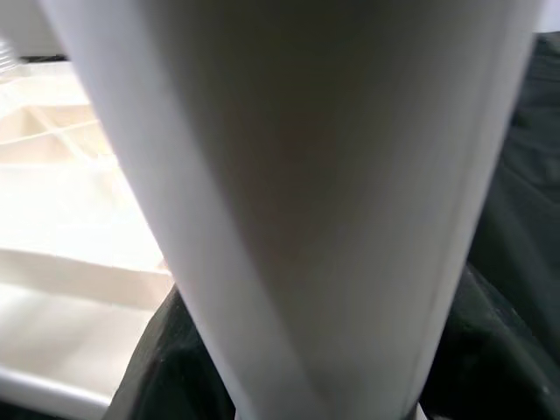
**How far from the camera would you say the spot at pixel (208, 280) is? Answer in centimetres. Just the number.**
5.9

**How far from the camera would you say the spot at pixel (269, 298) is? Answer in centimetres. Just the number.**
5.8

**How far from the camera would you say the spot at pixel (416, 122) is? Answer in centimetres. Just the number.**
4.5

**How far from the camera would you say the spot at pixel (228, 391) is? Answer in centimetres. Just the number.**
6.4

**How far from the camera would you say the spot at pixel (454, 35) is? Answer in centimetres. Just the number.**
4.2

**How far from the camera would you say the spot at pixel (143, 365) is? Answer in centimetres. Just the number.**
5.8

